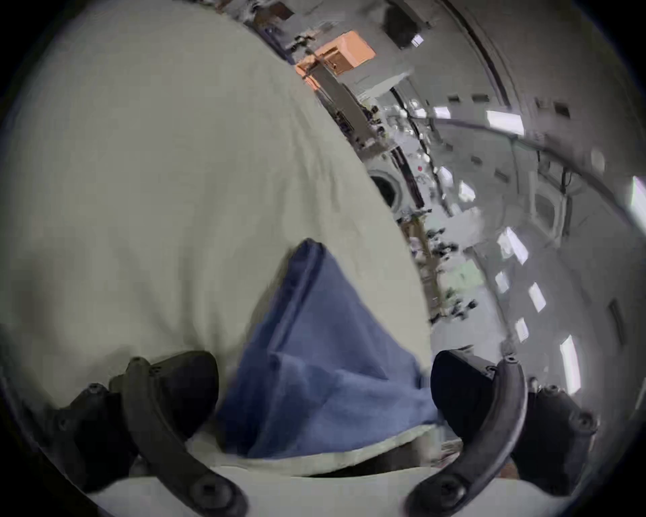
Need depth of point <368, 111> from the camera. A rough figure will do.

Somewhere near 2.1 metres.

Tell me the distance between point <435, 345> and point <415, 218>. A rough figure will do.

Around 3.9 metres.

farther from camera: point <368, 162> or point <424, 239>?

Point <424, 239> is the more distant one.

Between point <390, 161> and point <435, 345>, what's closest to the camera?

Closer: point <390, 161>

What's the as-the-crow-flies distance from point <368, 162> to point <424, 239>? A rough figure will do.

~0.9 metres

